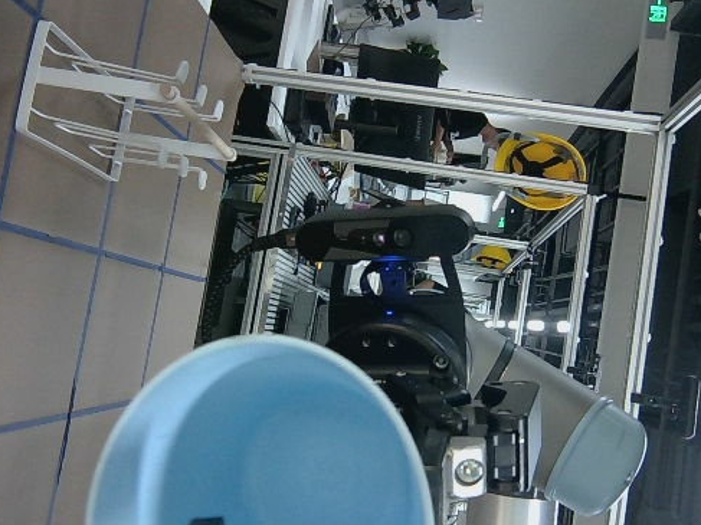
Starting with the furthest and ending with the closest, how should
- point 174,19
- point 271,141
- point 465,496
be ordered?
point 271,141, point 174,19, point 465,496

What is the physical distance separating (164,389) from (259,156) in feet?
6.54

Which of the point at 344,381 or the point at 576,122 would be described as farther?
the point at 576,122

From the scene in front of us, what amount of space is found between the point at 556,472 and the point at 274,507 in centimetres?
23.6

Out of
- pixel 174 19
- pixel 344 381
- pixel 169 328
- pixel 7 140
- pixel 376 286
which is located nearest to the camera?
pixel 344 381

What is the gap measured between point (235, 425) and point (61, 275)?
771 millimetres

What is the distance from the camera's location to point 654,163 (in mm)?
1414

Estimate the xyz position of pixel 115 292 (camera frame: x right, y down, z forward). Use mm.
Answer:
(-365, 48, 1053)

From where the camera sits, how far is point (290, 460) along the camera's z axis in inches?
8.50

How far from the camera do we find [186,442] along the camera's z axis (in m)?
0.20

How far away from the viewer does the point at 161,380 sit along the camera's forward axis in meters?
0.17

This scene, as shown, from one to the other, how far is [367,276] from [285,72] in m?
1.26

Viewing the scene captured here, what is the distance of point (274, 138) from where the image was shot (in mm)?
2108

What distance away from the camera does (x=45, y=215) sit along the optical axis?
84.6 cm

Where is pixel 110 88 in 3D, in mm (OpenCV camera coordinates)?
(-270, -195, 769)

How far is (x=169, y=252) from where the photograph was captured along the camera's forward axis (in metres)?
1.24

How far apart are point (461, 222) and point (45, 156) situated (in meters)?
0.67

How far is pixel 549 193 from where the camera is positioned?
7.192 ft

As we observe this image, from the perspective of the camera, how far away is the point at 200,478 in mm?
201

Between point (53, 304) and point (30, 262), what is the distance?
0.08 metres

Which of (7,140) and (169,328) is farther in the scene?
(169,328)

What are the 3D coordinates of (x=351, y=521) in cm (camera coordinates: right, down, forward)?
(0.0, 8.4, 21.4)

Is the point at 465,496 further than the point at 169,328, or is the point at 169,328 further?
the point at 169,328
